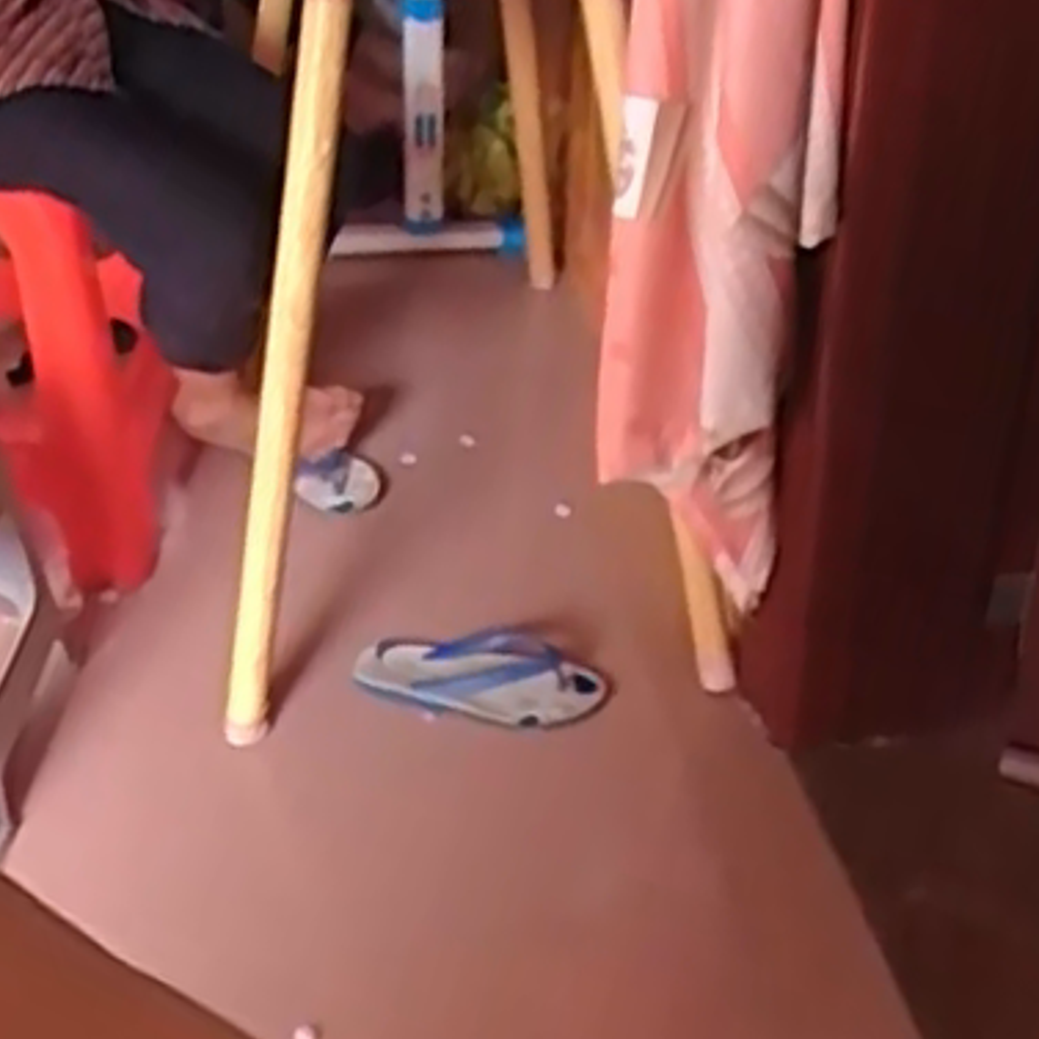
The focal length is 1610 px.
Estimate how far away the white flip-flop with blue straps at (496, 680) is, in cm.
161.9
